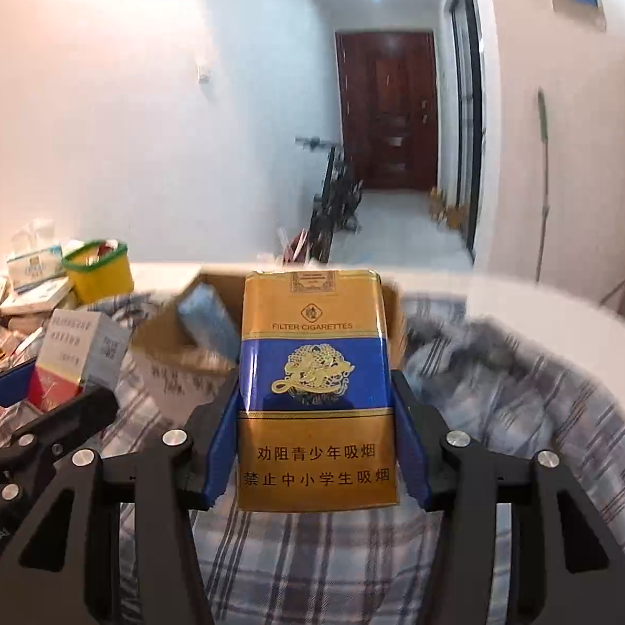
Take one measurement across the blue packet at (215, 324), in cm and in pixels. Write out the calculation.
True span ≈ 4.4 cm
Opposite edges: (192, 338), (230, 316)
Apparent span = √((230 − 192)² + (338 − 316)²) = 44 px
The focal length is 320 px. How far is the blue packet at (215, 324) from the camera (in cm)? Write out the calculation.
Depth = focal length × true span / apparent span = 320 × 4.4 / 44 = 32.0 cm
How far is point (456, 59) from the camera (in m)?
2.123
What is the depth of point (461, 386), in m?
0.261
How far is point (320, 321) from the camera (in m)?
0.108
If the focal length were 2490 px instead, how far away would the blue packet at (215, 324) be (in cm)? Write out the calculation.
Depth = focal length × true span / apparent span = 2490 × 4.4 / 44 = 249.0 cm
